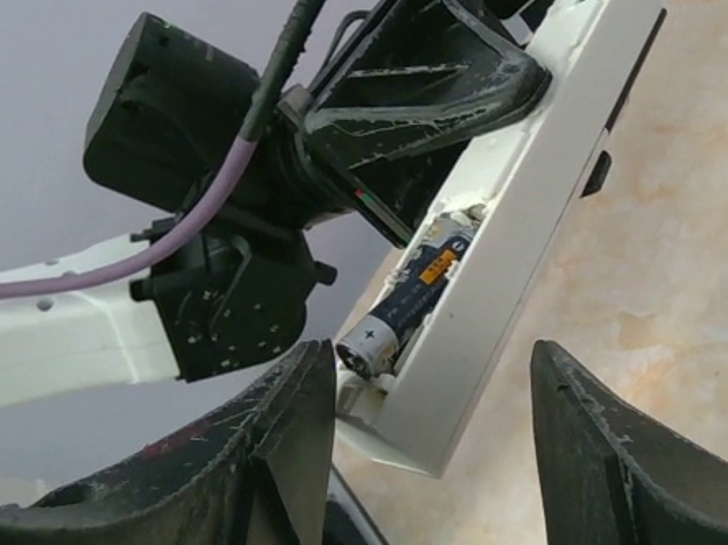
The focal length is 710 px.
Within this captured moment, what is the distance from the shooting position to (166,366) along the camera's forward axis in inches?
13.45

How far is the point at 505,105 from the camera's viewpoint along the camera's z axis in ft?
0.568

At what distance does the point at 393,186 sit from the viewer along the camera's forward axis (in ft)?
0.783

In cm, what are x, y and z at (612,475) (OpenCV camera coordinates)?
(2.8, 2.3, 7.9)

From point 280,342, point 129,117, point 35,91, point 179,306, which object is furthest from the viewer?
point 35,91

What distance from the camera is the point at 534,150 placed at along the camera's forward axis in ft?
0.543

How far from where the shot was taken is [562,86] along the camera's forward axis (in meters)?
0.173

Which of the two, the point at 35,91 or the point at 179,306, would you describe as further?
the point at 35,91

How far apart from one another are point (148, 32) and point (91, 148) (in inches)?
2.07

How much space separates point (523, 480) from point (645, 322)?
0.457 ft

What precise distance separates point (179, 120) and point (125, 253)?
0.256ft

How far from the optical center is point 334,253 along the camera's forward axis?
2.581 ft

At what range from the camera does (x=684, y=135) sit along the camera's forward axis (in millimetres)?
511

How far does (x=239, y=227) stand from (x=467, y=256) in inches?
7.06

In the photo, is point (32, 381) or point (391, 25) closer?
point (391, 25)

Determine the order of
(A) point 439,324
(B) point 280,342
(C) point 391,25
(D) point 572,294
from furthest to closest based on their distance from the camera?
(D) point 572,294
(B) point 280,342
(C) point 391,25
(A) point 439,324

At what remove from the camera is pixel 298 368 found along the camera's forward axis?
0.403 ft

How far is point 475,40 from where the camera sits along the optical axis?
21.0 cm

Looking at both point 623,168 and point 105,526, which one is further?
point 623,168

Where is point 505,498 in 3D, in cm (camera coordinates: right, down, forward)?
(10.1, 16.0, 49.8)

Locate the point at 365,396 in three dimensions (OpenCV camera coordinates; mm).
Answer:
(1, 25, 147)

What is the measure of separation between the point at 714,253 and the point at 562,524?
40.2cm

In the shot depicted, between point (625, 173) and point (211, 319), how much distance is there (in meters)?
0.361
